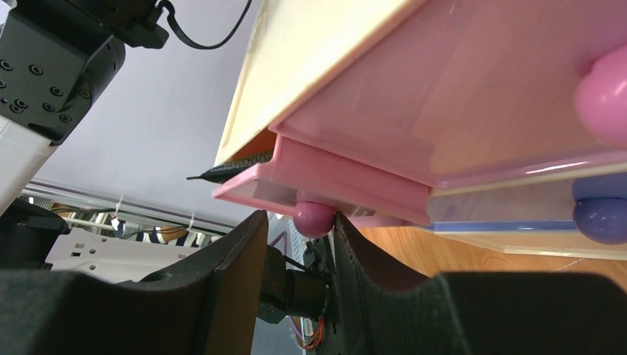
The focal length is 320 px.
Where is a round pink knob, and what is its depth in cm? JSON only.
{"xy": [602, 90], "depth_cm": 5.0}
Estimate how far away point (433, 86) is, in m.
0.066
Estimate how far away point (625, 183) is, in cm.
9.6
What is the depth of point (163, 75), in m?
0.533
